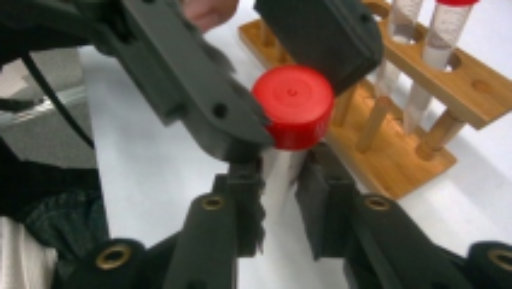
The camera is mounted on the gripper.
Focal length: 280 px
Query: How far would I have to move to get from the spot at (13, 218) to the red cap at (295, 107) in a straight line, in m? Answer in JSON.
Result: {"estimate_m": 0.346}
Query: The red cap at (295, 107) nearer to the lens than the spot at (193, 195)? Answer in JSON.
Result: {"estimate": true}
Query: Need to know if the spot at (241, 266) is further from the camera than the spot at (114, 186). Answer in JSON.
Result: {"estimate": false}
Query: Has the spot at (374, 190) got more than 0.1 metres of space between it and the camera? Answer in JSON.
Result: {"estimate": true}
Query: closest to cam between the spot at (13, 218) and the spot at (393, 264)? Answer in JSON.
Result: {"estimate": "spot at (393, 264)"}
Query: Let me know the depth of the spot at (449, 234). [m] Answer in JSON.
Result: {"estimate_m": 0.196}
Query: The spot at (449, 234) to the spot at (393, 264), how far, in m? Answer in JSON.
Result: {"estimate_m": 0.188}
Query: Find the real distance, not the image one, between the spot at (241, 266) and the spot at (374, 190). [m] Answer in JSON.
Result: {"estimate_m": 0.112}
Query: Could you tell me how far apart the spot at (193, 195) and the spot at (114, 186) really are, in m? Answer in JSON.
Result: {"estimate_m": 0.068}
